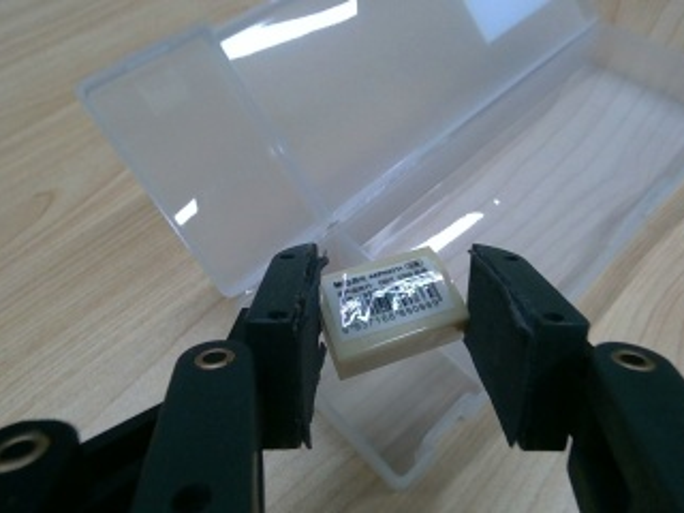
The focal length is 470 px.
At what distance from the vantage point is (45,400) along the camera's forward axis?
14.9 centimetres

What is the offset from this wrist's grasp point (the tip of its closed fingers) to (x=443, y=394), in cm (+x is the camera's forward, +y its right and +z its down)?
(3.0, 2.0, 3.5)

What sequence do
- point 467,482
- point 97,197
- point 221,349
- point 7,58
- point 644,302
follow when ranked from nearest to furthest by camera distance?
1. point 221,349
2. point 467,482
3. point 644,302
4. point 97,197
5. point 7,58

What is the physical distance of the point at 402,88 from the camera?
0.562 feet

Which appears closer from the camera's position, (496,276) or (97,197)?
(496,276)

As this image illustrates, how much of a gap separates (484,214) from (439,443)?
8.8cm

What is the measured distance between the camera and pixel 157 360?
155 mm

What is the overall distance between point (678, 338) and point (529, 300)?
0.355 feet

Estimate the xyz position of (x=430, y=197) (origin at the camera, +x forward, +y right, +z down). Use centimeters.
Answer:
(18.6, 3.6, -2.4)

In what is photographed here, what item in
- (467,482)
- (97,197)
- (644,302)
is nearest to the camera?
(467,482)

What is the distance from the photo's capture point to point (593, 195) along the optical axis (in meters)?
0.182

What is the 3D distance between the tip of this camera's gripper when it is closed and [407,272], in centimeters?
1.5

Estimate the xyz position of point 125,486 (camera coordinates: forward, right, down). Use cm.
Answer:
(6.3, -3.0, 3.1)

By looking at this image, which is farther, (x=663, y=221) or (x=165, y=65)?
(x=663, y=221)

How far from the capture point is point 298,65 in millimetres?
151

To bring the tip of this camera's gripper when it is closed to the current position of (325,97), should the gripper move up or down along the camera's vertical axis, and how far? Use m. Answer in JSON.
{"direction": "up", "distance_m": 0.061}

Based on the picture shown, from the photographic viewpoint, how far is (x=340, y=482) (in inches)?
5.17

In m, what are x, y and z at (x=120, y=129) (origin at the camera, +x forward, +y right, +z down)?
(0.126, -0.060, -0.034)

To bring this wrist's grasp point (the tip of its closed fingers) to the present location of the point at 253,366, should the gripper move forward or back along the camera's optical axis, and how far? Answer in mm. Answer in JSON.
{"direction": "back", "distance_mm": 43}

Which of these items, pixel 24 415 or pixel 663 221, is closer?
pixel 24 415

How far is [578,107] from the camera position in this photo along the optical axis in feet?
0.692

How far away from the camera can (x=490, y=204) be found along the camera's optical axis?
182mm

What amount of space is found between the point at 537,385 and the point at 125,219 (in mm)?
170

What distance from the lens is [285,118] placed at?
0.491 feet

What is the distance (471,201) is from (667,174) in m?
0.083

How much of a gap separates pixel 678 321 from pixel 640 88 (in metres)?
0.124
